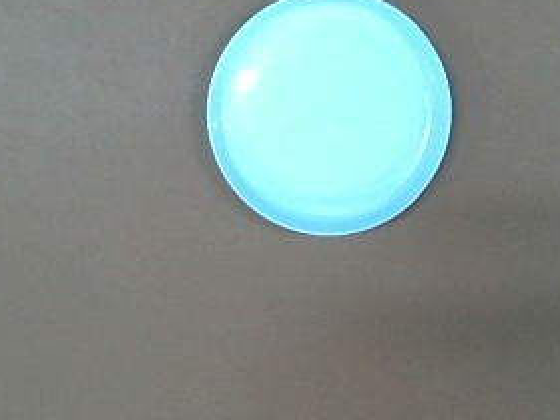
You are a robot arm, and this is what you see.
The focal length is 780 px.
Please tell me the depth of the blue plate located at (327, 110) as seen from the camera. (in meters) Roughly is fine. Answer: About 0.60 m
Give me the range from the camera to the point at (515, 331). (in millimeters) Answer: About 621 mm
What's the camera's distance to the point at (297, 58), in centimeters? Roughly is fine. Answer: About 59 cm
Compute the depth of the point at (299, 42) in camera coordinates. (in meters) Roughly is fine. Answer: About 0.59 m
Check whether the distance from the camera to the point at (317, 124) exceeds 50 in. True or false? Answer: False
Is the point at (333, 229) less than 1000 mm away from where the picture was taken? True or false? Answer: True
